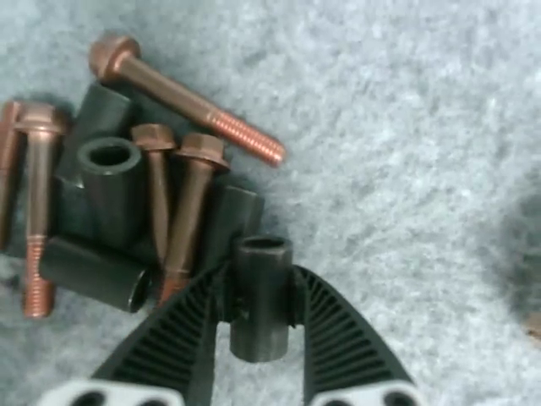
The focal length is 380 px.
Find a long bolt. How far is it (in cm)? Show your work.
Position in the image: (44, 123)
Edges: (41, 103), (41, 316)
Apparent span = 316 - 103 = 213 px
True span ≈ 7.2 cm
Distance from the camera = focal length · true span / apparent span = 380 · 7.2 / 213 = 12.8 cm
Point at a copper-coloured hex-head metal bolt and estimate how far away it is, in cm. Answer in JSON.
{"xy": [113, 59], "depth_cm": 12.5}
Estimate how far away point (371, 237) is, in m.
0.136
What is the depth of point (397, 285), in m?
0.134
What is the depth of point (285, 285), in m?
0.114
